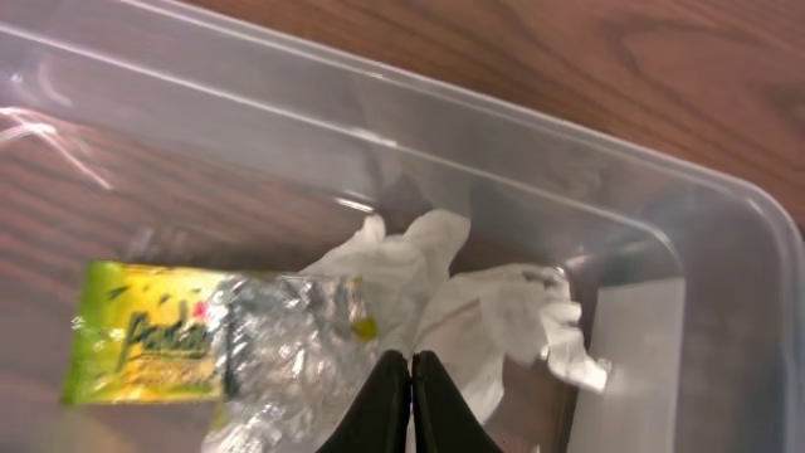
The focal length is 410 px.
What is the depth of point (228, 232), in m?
0.19
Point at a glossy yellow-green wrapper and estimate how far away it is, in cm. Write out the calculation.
Pixel: (144, 354)
Opposite edges: (142, 401), (146, 266)
Span in pixels = √((146 − 142)² + (401 − 266)²) = 135 px
True span ≈ 4.9 cm
Distance from the camera = focal length × true span ÷ span in pixels = 410 × 4.9 ÷ 135 = 14.9 cm
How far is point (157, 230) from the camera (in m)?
0.19
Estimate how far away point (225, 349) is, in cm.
14.5
